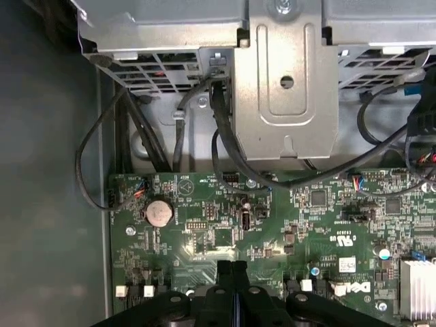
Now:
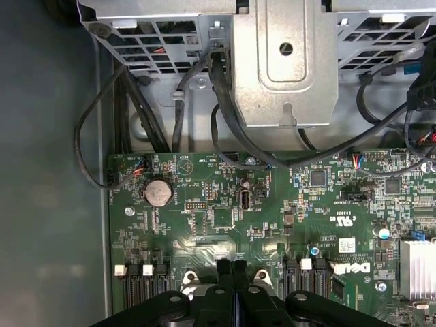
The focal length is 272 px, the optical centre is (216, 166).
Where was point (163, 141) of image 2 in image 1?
[164, 160]
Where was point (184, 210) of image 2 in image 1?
[185, 230]
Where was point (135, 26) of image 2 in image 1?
[136, 57]
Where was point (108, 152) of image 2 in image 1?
[109, 172]
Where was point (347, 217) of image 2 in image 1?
[348, 237]
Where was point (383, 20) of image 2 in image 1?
[384, 52]
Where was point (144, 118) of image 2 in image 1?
[144, 137]
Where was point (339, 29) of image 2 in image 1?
[340, 59]
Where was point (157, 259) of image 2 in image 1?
[157, 279]
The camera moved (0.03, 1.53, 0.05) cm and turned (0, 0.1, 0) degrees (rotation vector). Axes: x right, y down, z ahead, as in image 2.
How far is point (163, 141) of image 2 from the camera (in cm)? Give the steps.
Same point in image 1: (164, 160)
Lens distortion: small
Without the rotation = (164, 160) rotated by (0, -0.1, 0) degrees = (164, 160)
Shift in y = 160 - 141 = 19 px
Pixels from centre = 160 - 166 = -6 px
Depth = (focal length * move down - pixels from centre * move ahead) / shift = (272 * 1.53 - (-6) * 0.05) / 19 = (416.16 - (-0.3)) / 19 = 416.46 / 19 = 21.9 cm
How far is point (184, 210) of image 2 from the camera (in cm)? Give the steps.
Same point in image 1: (185, 230)
Lens distortion: small
Without the rotation = (185, 230) rotated by (0, -0.1, 0) degrees = (185, 230)
Shift in y = 230 - 210 = 20 px
Pixels from centre = 230 - 166 = 64 px
Depth = (focal length * move down - pixels from centre * move ahead) / shift = (272 * 1.53 - 64 * 0.05) / 20 = (416.16 - 3.2) / 20 = 412.96 / 20 = 20.6 cm
